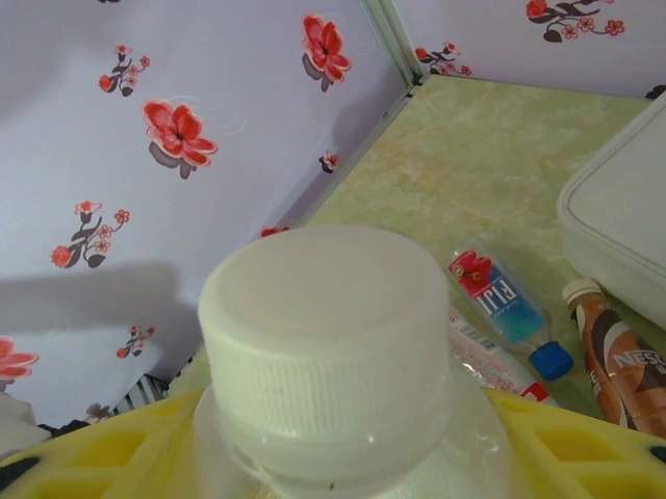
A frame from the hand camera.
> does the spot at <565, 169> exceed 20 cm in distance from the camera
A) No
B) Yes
B
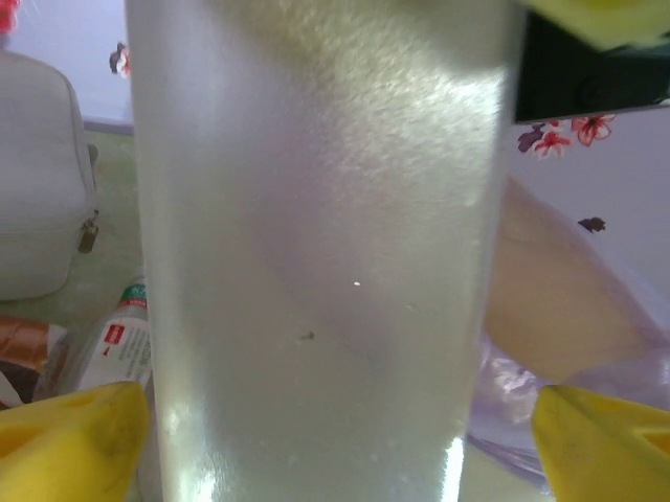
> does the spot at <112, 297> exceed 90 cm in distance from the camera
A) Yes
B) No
B
